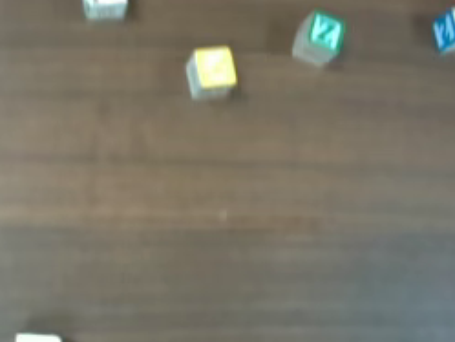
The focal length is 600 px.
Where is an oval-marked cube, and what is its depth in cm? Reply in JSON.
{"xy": [211, 70], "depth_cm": 47.0}
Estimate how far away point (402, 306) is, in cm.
50.4
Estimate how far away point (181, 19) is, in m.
0.504
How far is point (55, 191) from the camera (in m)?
0.462
